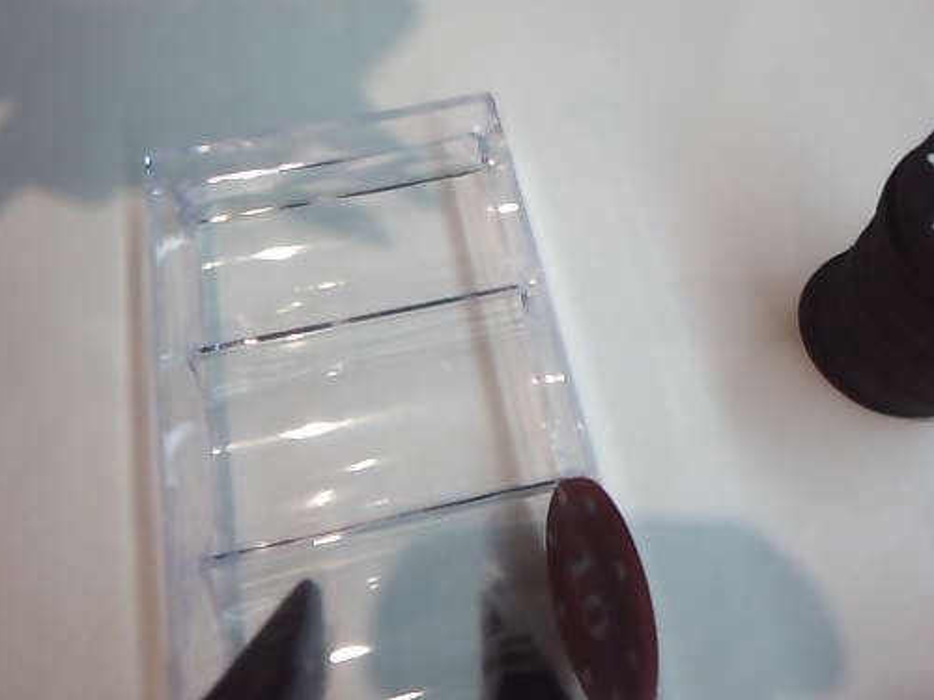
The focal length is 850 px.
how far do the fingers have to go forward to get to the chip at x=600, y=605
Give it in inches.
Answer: 1.0
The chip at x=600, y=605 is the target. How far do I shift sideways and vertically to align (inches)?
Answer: right by 1.1; down by 1.6
